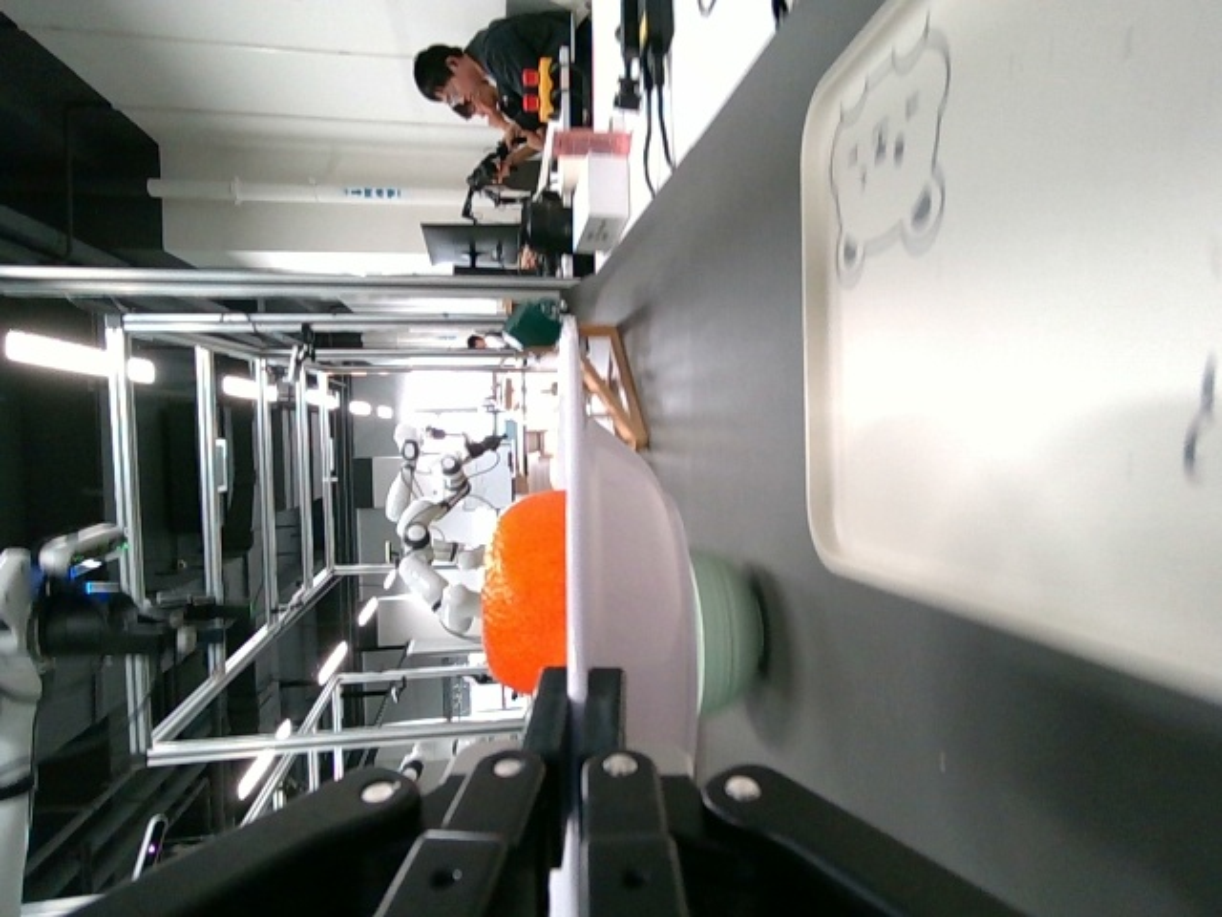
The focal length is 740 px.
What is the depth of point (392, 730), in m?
2.168
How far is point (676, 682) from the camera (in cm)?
17.9
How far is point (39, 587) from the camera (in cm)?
72.3
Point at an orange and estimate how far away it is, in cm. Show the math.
Location: (524, 562)
Edges: (523, 497), (523, 692)
Apparent size = 692 - 497 = 195 px
True size ≈ 6.0 cm
Depth = focal length · true size / apparent size = 740 · 6.0 / 195 = 22.8 cm
